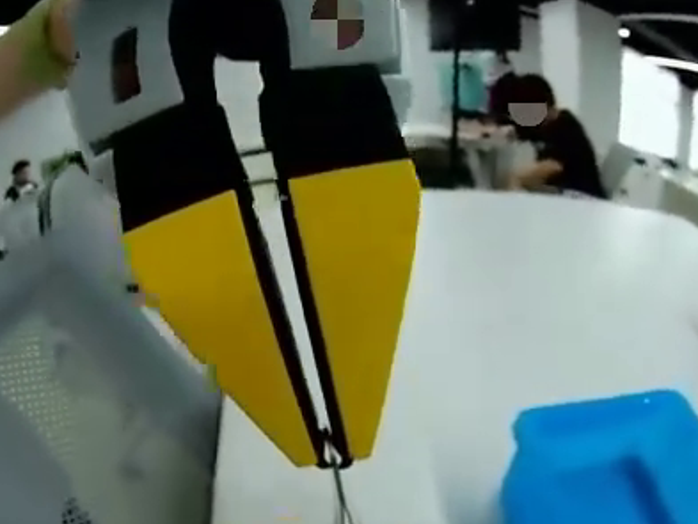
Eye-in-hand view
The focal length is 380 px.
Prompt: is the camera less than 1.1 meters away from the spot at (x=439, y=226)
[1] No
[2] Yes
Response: [2]

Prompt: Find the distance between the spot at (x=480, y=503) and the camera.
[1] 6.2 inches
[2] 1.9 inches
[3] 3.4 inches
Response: [1]

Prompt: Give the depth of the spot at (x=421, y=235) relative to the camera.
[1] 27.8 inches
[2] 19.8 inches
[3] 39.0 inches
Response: [2]

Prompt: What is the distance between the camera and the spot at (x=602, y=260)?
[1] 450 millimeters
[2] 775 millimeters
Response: [1]

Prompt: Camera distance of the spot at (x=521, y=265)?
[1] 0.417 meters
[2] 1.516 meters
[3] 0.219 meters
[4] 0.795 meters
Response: [1]

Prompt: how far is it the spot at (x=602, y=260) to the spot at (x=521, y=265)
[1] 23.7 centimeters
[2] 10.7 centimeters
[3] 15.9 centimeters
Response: [3]

